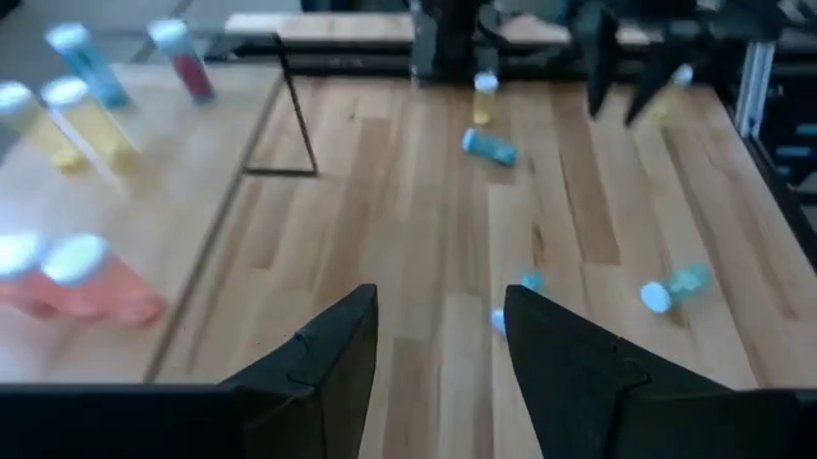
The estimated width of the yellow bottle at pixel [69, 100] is 2.4 cm.
